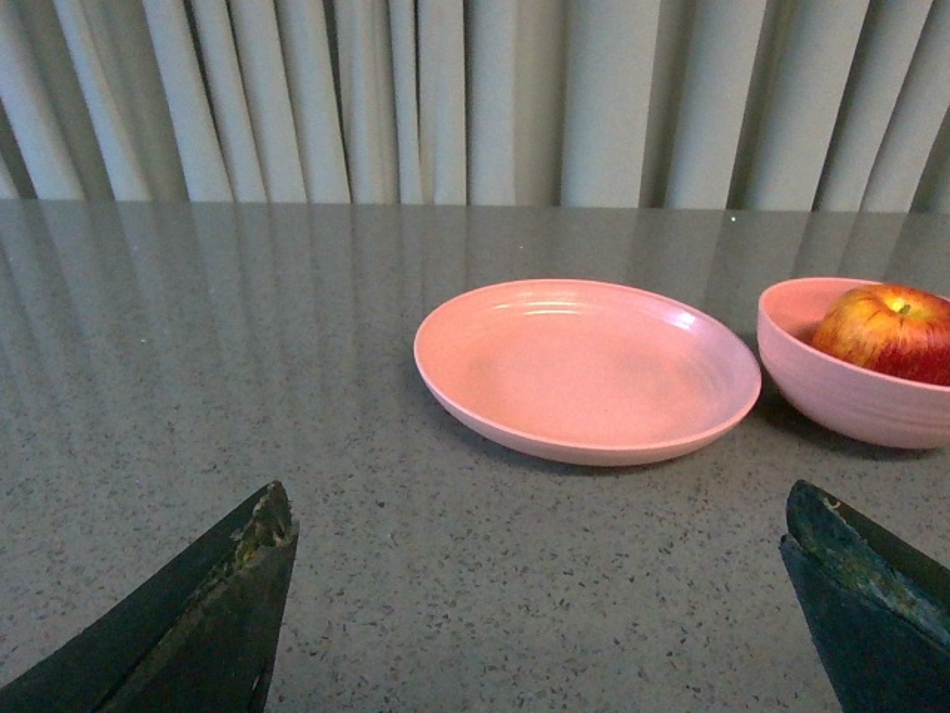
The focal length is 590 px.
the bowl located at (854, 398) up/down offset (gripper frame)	Down by 3 inches.
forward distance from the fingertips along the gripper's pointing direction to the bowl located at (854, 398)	6 inches.
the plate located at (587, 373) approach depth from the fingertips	9 inches.
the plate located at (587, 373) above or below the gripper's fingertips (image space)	Above.
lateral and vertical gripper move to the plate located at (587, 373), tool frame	Right by 2 inches, down by 5 inches.
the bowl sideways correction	Right by 7 inches.
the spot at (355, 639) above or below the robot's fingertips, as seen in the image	Below.
